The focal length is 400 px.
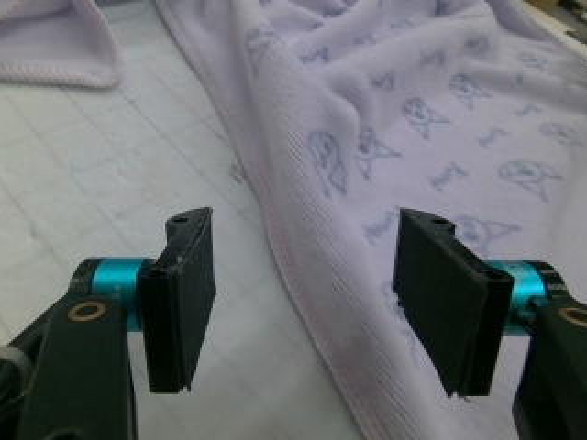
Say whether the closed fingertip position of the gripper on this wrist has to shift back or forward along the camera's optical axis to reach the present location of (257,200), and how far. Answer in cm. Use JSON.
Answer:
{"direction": "forward", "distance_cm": 3.8}

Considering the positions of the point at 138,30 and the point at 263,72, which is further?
the point at 138,30

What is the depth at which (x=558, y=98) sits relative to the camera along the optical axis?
276 millimetres

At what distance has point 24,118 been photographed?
0.142 metres

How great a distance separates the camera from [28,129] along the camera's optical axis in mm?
140

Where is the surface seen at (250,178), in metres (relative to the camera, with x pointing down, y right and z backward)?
(-0.016, -0.017, -0.158)

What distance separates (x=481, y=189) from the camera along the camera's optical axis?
0.195 meters

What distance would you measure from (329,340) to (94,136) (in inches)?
4.46

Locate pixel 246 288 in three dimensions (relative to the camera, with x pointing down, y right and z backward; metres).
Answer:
(0.022, -0.015, -0.129)

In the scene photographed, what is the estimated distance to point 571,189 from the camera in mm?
220

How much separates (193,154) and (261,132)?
2.9cm

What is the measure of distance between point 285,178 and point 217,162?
32mm

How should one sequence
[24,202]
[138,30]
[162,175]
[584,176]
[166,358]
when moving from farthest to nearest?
[584,176]
[138,30]
[162,175]
[24,202]
[166,358]

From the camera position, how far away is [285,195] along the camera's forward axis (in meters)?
0.142

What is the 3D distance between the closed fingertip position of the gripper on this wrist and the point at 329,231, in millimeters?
11

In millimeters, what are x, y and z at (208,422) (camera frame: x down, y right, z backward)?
(53, -22, -103)

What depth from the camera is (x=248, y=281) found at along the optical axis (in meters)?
0.131

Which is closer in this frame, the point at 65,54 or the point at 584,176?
the point at 65,54

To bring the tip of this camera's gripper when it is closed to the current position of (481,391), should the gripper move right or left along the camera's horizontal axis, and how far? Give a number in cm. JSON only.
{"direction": "right", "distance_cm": 3.3}

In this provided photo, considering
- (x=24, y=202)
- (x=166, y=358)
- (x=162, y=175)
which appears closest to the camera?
(x=166, y=358)

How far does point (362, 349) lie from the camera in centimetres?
12.1

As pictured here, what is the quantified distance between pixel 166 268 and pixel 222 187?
83mm

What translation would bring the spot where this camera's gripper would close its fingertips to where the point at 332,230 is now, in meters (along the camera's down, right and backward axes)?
(-0.004, 0.010, -0.005)

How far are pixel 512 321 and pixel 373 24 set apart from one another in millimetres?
213

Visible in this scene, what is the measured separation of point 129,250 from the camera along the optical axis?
124 mm

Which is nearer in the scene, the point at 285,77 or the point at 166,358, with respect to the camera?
the point at 166,358

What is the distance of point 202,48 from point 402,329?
160mm
